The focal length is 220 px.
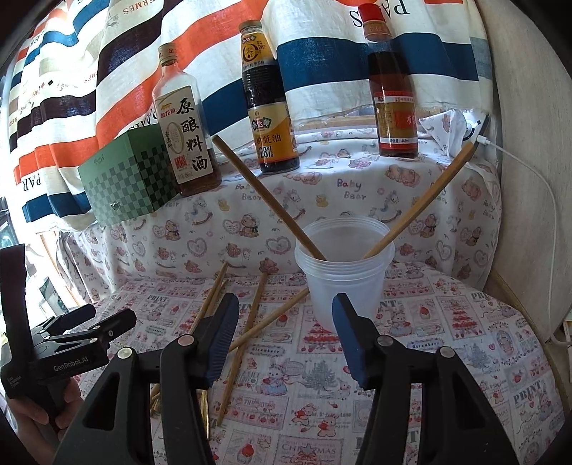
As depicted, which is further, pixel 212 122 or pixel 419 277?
pixel 212 122

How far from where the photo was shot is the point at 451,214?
9.25 inches

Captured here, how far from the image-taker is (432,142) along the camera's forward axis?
0.976ft

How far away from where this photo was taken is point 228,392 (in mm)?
176

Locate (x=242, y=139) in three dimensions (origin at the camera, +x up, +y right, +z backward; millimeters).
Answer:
(165, -71, -325)

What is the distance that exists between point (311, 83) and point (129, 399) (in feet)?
0.973

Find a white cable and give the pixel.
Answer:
[536, 172]

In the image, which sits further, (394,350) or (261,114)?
(261,114)

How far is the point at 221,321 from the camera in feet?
0.300

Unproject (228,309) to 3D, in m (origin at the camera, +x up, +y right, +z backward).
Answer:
(-0.034, -0.028, -0.102)

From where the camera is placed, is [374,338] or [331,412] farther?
[331,412]

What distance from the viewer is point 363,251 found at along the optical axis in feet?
0.771

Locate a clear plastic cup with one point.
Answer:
(345,267)

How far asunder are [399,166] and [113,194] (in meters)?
0.432

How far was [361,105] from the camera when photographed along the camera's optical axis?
0.258 meters

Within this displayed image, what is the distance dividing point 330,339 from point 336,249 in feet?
0.333

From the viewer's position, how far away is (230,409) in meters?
0.159

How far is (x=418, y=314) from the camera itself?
216 millimetres

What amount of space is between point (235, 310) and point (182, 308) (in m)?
0.243
